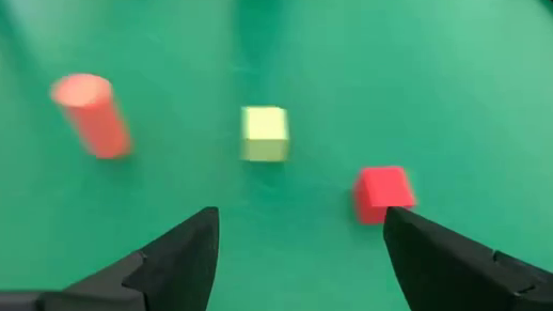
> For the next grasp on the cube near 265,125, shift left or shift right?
Left.
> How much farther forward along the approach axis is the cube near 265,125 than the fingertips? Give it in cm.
Around 14.8 cm.
